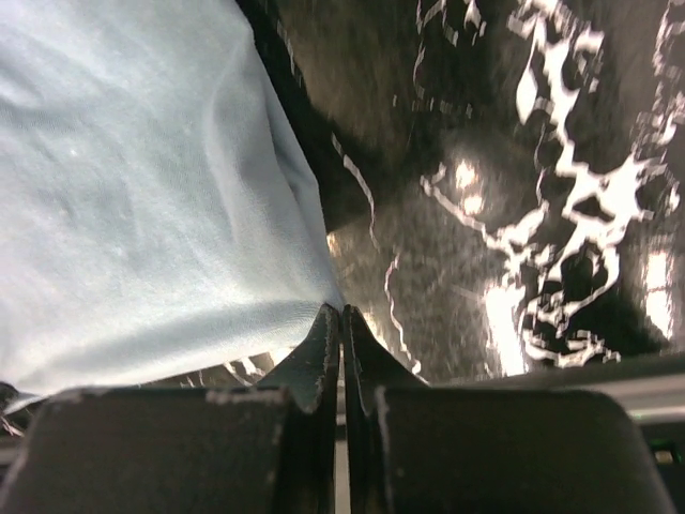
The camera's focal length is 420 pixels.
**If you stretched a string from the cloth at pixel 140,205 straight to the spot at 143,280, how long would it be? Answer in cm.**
around 3.4 centimeters

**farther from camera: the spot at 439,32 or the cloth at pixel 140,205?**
the cloth at pixel 140,205

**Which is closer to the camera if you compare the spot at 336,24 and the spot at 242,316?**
the spot at 336,24

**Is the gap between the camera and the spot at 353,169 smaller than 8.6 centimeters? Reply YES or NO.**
NO

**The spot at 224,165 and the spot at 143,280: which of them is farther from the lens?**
the spot at 143,280

